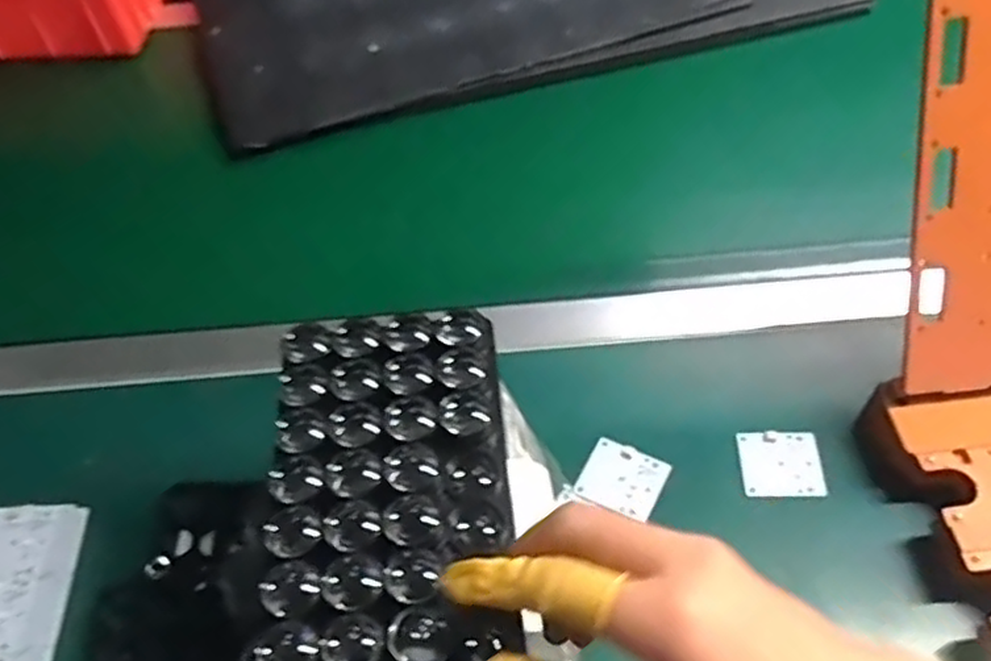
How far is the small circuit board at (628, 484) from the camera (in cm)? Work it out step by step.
Edges: (584, 465), (659, 499)
True size ~ 5.1 cm
Size in pixels = sqrt((659 - 584)**2 + (499 - 465)**2) = 82 px
Focal length ~ 770 px
Distance = focal length * true size / size in pixels = 770 * 5.1 / 82 = 47.9 cm
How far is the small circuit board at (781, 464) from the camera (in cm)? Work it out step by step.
Edges: (739, 464), (822, 464)
True size ~ 5.1 cm
Size in pixels = 822 - 739 = 83 px
Distance = focal length * true size / size in pixels = 770 * 5.1 / 83 = 47.3 cm
